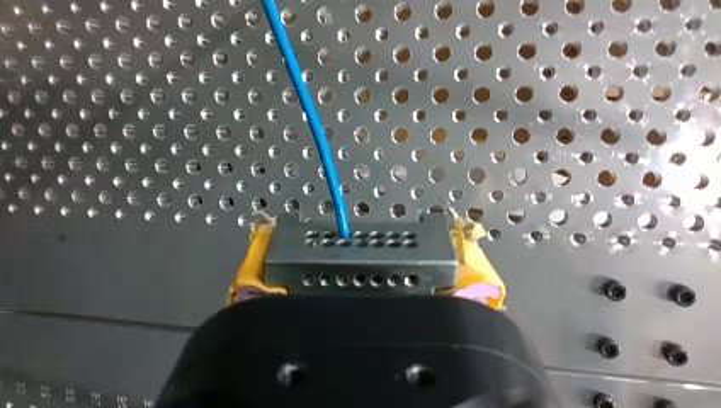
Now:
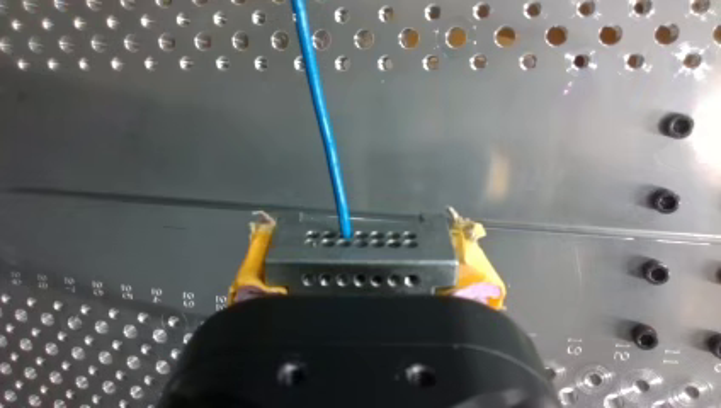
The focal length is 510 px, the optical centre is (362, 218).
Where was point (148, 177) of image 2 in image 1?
[172, 309]
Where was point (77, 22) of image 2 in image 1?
[115, 180]
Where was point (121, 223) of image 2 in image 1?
[145, 347]
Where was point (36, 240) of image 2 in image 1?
[66, 359]
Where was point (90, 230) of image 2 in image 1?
[117, 352]
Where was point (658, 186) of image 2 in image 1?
[602, 336]
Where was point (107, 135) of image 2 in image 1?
[137, 273]
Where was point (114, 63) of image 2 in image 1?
[147, 215]
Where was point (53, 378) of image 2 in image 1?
out of view
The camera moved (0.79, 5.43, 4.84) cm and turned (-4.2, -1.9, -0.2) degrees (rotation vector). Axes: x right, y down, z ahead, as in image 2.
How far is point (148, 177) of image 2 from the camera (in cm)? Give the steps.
Same point in image 1: (172, 309)
Lens distortion: small
With the camera's turn undone = (172, 309) rotated by (4.2, 1.9, 0.2) degrees = (193, 269)
Shift in y = 269 - 177 = 92 px
Pixels from centre = 269 - 218 = 51 px
Depth = (focal length * move down - pixels from centre * move ahead) / shift = (510 * 5.43 - 51 * 4.84) / 92 = (2769.3 - 246.84) / 92 = 2522.46 / 92 = 27.4 cm
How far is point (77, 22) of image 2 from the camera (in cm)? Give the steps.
Same point in image 1: (115, 180)
Lens distortion: small
With the camera's turn undone = (115, 180) rotated by (4.2, 1.9, 0.2) degrees = (134, 142)
Shift in y = 142 - 22 = 120 px
Pixels from centre = 142 - 218 = -76 px
Depth = (focal length * move down - pixels from centre * move ahead) / shift = (510 * 5.43 - (-76) * 4.84) / 120 = (2769.3 - (-367.84)) / 120 = 3137.14 / 120 = 26.1 cm
